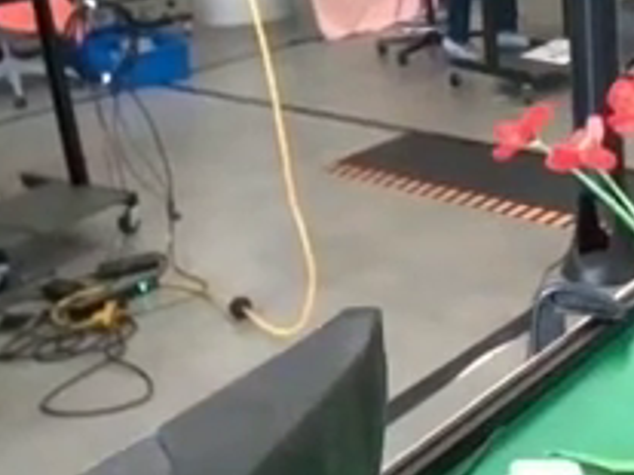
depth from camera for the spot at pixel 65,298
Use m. 3.18
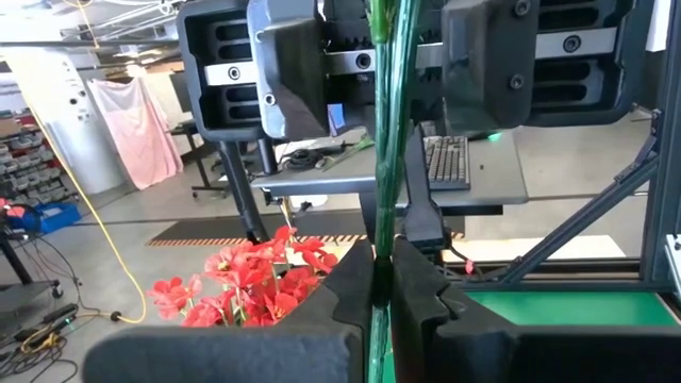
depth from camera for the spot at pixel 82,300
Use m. 2.67
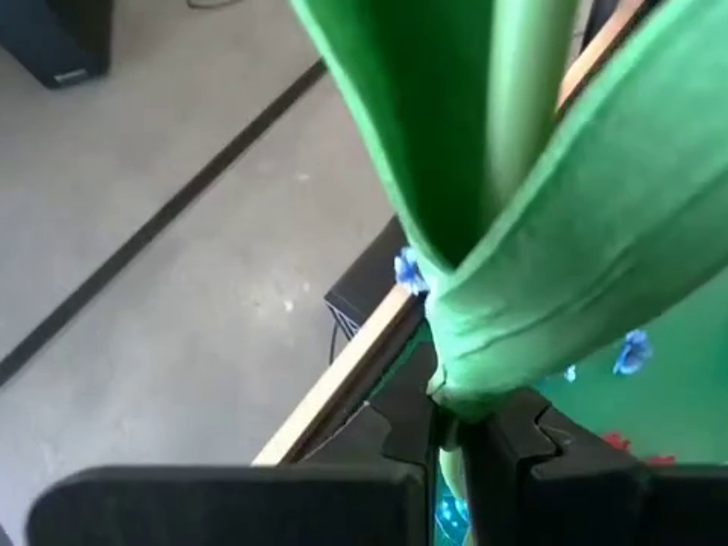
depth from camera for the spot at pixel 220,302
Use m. 1.43
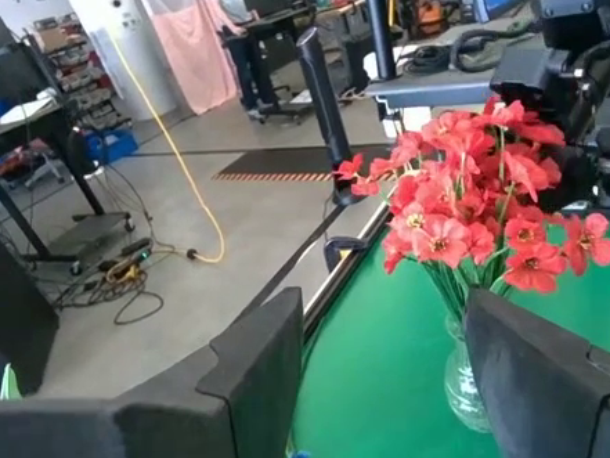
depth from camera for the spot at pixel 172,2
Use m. 5.47
